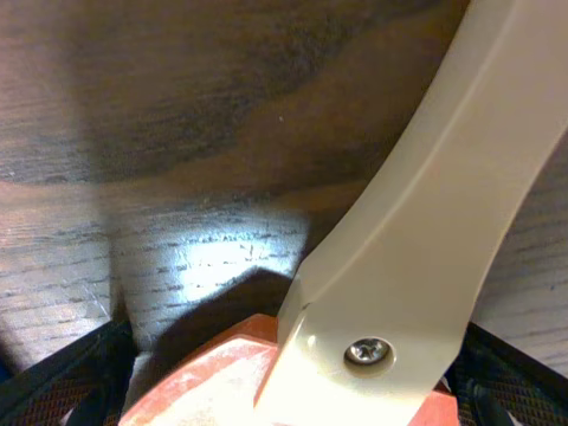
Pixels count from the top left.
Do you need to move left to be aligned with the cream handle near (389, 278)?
no
